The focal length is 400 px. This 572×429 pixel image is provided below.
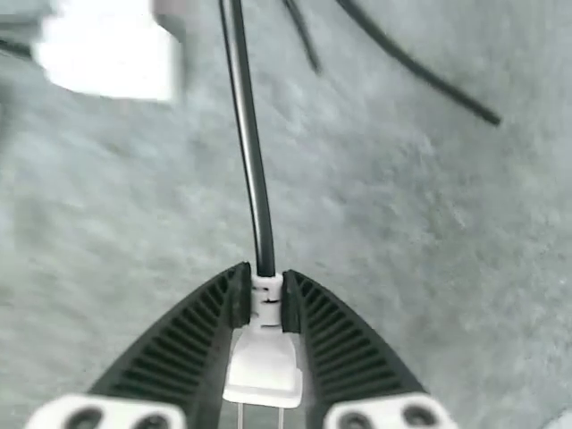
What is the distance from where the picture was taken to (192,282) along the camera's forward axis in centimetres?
21.8

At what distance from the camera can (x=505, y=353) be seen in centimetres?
24.2

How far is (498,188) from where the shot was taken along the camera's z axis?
22.6cm

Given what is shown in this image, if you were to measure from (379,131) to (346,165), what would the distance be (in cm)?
2.5

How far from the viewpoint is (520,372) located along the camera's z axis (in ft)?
0.80

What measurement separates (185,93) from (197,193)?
0.165 ft

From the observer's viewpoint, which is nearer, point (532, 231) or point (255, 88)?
point (255, 88)

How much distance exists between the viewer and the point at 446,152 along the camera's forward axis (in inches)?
8.67

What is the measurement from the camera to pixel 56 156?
20.2 cm

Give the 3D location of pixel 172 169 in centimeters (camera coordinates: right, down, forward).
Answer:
(-5.6, -2.1, 20.8)

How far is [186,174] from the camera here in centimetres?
20.9

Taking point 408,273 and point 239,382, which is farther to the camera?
point 408,273

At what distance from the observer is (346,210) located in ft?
0.72

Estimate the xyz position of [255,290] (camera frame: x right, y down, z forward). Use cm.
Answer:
(-0.8, 2.5, 12.6)

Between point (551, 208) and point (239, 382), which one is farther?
point (551, 208)

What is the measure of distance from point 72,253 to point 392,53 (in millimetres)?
194

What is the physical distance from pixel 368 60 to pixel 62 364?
0.747 feet
